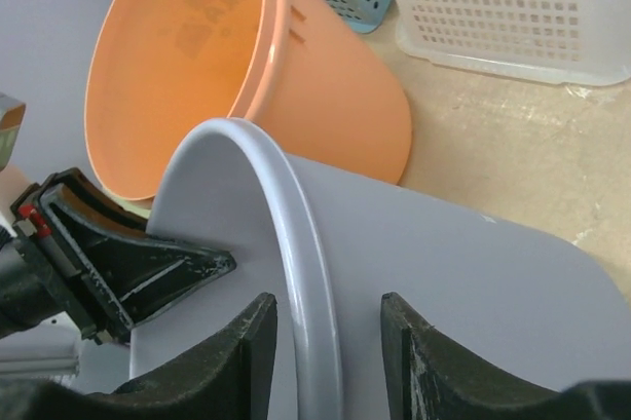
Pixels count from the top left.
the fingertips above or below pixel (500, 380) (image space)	above
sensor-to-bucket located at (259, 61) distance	0.282 metres
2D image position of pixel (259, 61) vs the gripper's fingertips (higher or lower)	higher
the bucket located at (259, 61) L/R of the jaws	left
